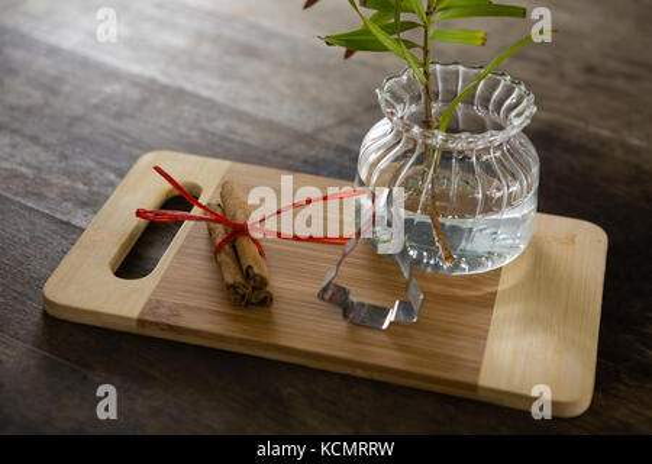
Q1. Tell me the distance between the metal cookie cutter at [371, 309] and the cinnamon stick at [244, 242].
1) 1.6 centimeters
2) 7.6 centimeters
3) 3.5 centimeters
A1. 2

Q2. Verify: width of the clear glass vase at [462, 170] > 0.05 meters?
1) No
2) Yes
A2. 2

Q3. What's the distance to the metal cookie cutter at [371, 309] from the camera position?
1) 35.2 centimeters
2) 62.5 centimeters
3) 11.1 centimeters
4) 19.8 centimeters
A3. 2

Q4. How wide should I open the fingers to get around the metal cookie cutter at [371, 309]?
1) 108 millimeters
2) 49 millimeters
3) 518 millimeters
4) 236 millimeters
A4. 2

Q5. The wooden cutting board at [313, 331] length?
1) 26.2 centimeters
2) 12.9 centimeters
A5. 1

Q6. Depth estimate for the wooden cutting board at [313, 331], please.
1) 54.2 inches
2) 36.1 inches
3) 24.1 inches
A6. 3

